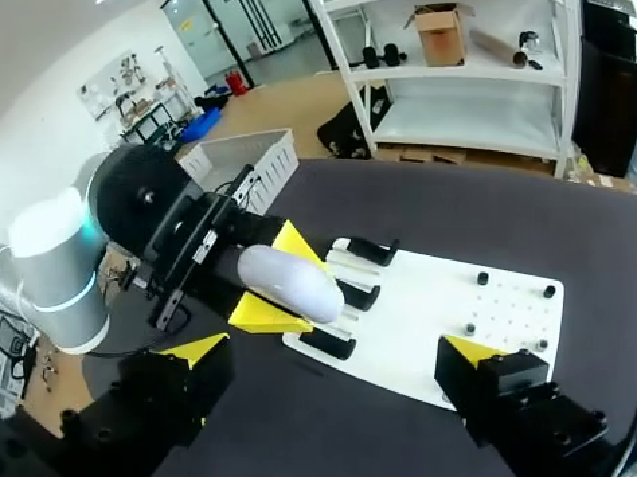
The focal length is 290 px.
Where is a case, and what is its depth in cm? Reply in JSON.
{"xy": [289, 282], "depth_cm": 12.6}
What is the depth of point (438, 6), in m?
0.973
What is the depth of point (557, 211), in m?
0.301
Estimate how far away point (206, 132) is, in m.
3.372
